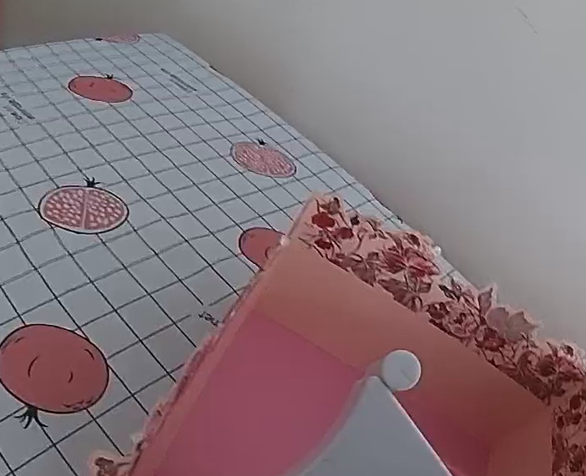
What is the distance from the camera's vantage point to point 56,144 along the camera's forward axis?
401 millimetres

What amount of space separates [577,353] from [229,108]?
43.5 centimetres

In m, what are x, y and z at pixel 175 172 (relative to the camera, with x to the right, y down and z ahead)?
(-0.100, -0.059, 0.435)

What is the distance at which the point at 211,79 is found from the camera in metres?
0.610

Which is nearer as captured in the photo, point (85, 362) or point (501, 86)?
point (85, 362)

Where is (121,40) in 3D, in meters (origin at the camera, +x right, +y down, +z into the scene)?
(-0.221, -0.267, 0.614)

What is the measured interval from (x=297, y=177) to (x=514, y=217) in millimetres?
222

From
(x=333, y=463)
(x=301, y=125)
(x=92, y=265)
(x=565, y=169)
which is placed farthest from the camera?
(x=301, y=125)

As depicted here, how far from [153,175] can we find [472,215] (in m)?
0.318

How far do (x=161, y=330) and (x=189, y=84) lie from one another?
362 mm

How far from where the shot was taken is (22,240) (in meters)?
0.315

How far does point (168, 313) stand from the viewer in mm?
320

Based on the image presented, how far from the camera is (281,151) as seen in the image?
53.7cm

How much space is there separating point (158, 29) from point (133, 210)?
455mm

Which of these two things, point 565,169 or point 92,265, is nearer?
point 92,265

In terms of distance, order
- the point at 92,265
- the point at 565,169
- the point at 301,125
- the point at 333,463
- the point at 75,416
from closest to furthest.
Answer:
the point at 333,463 < the point at 75,416 < the point at 92,265 < the point at 565,169 < the point at 301,125

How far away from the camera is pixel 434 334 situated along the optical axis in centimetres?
31.0

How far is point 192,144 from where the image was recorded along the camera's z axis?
47.8 centimetres

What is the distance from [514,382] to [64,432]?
274mm

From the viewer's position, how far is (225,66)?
66.6cm

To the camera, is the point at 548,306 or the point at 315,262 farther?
the point at 548,306

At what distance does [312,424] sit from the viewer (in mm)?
296

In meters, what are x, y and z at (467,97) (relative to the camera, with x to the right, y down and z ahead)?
(0.171, -0.149, 0.486)
